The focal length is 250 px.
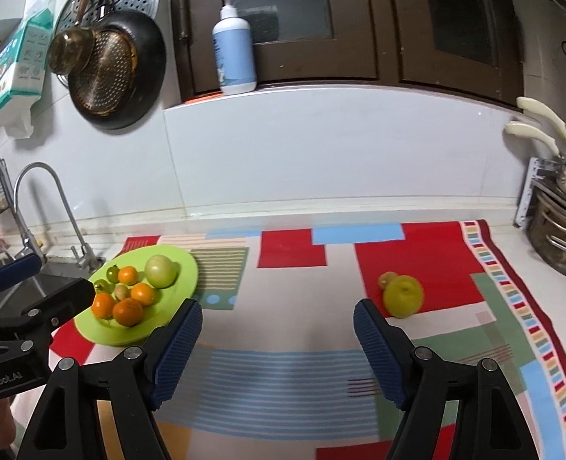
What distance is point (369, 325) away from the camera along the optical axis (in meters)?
0.097

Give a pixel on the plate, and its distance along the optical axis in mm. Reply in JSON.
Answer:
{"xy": [188, 274], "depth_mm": 353}

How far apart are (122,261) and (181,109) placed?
0.289 metres

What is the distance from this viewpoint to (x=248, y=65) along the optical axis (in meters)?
0.340

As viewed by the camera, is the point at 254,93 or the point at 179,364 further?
the point at 254,93

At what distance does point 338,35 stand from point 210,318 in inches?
19.53

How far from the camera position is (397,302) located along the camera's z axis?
0.838 feet

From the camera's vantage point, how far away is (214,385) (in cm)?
21.7

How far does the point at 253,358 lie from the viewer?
247 mm

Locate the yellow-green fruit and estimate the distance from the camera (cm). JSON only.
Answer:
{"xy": [402, 295], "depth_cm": 25.3}

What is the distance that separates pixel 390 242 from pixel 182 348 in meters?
0.374

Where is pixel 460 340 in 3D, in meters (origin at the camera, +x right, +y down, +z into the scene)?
(0.210, 0.129, 0.223)

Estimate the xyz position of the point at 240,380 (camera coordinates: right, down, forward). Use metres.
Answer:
(-0.043, 0.153, 0.224)

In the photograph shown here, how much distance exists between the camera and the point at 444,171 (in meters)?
0.388

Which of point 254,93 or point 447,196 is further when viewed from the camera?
point 447,196

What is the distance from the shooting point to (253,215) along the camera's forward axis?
17.47 inches

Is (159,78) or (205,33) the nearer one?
(159,78)

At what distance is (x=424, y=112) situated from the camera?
1.112 ft

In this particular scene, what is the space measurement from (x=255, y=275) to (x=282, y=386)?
0.592 ft
